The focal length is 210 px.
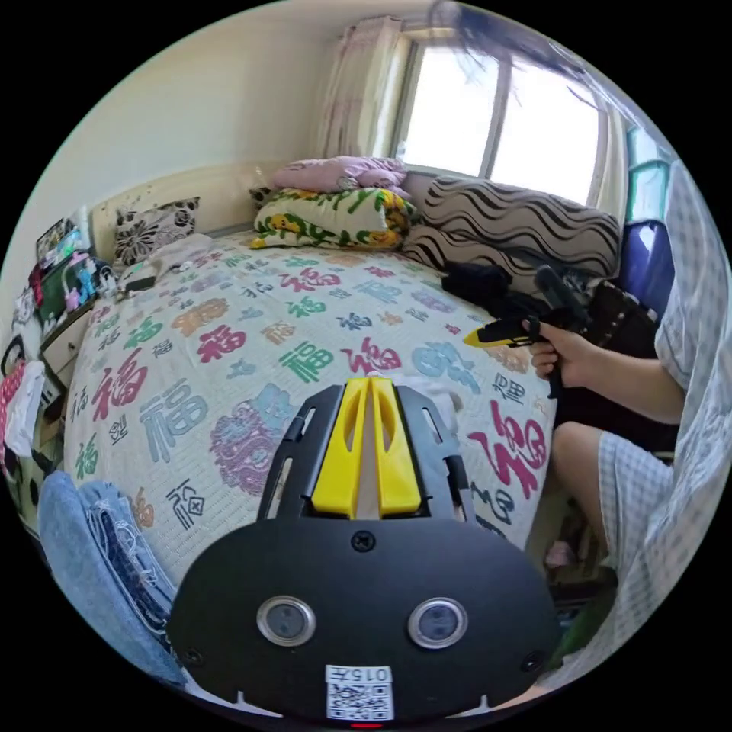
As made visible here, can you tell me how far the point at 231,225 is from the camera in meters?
1.168

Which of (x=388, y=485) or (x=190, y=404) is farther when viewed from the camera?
(x=190, y=404)

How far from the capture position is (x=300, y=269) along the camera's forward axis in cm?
71.4

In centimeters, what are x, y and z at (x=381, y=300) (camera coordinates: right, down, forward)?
(3.4, -21.5, 60.6)

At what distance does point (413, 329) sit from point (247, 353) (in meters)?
0.385

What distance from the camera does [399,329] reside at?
0.508 meters

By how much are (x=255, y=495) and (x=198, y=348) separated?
35.5cm

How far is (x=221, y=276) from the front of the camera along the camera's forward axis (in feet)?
2.124

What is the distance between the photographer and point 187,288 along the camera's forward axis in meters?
0.585

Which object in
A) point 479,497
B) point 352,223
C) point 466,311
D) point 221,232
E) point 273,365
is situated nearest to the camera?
point 479,497

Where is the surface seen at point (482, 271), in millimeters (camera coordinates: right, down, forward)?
(405, -368, 659)

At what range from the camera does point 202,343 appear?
397 millimetres

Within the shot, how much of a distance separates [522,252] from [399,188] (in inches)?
28.42

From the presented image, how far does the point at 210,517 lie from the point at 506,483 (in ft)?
1.392

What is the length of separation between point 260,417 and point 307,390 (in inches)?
3.52

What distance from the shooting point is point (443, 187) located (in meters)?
0.800

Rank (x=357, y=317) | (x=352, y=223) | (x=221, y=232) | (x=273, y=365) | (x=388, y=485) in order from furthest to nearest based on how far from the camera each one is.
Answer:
(x=221, y=232) → (x=352, y=223) → (x=357, y=317) → (x=273, y=365) → (x=388, y=485)

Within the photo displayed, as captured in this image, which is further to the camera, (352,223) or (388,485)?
(352,223)

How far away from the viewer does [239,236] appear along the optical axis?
1.079m

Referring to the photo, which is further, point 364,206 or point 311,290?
point 364,206

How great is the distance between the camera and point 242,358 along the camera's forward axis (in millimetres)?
382

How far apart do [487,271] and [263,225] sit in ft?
3.867

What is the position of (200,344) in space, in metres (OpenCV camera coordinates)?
(-0.384, -0.066, 0.395)
